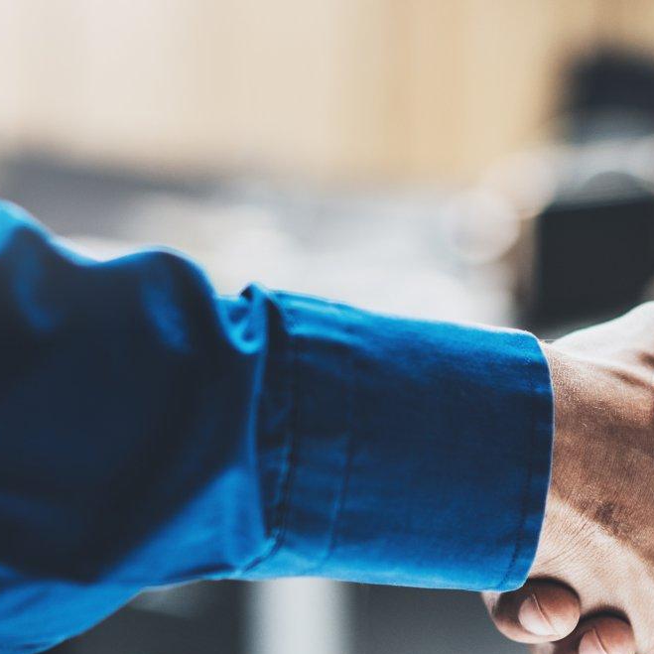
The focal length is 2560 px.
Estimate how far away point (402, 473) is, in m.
0.728
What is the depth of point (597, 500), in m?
0.785
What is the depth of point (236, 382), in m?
0.703
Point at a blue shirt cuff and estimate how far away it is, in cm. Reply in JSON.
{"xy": [409, 450], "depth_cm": 72.7}
